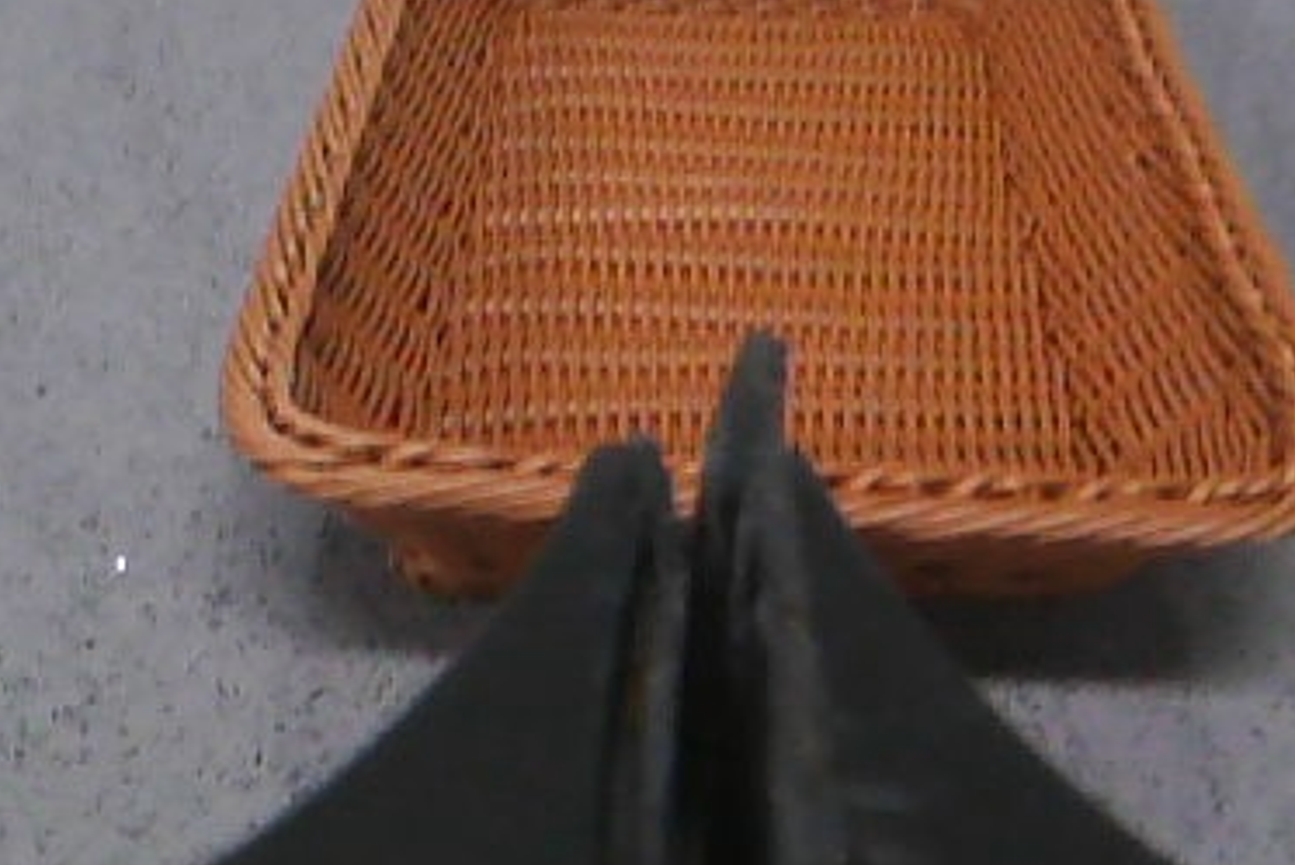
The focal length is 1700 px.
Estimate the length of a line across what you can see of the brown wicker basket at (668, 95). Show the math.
Real size: about 24.4 cm
Edges: (279, 215), (1251, 215)
Size in pixels = 1251 - 279 = 972 px
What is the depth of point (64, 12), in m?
0.63
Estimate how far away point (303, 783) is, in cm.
36.1
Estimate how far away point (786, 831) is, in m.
0.07
